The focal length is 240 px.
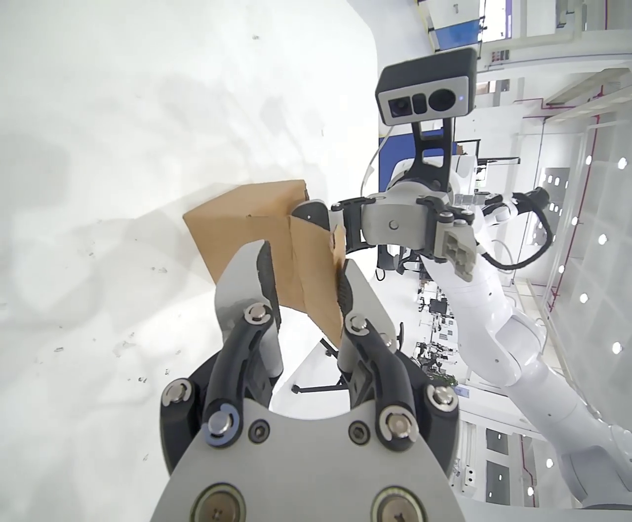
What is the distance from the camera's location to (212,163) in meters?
0.220

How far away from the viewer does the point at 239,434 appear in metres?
0.056

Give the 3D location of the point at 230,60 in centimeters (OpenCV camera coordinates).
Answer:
(-7.6, -20.3, 22.0)

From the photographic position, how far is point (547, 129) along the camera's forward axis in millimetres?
4508

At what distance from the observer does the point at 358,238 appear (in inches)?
8.65

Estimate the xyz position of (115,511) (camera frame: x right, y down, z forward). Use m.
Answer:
(-0.161, 0.203, 0.171)

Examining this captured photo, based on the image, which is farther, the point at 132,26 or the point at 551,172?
the point at 551,172

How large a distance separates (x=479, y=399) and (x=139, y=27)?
24.650ft

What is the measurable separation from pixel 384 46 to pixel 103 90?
3.675m

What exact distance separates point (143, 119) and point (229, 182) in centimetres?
8.7

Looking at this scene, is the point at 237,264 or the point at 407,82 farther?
the point at 407,82

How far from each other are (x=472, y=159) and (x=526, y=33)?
257.21 inches

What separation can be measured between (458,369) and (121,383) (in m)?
8.029

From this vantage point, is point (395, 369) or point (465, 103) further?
point (465, 103)

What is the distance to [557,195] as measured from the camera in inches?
182.05

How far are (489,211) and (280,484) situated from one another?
8.351ft

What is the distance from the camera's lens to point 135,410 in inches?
7.27

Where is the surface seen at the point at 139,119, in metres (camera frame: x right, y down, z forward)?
(-0.123, -0.108, 0.165)

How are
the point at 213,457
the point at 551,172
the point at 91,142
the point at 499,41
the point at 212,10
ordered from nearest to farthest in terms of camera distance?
the point at 213,457 → the point at 91,142 → the point at 212,10 → the point at 499,41 → the point at 551,172

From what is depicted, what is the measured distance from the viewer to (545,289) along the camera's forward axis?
16.719ft

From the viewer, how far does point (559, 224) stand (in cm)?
470.0

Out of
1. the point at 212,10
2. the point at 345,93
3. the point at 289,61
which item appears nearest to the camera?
the point at 212,10

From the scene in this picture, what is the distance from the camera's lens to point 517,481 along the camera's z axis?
4.070 meters
